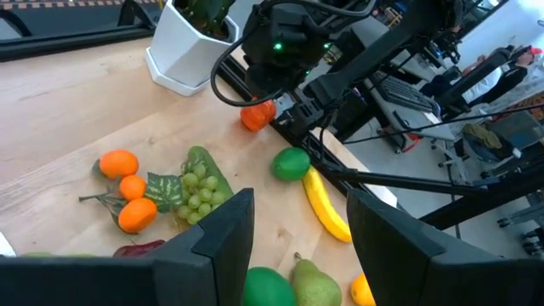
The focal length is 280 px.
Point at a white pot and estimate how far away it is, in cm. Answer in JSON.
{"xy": [184, 52], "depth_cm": 45.7}
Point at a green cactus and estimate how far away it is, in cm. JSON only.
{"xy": [202, 16], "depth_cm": 45.6}
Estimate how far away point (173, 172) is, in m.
0.429
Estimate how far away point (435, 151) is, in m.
4.027
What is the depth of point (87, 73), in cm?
43.7
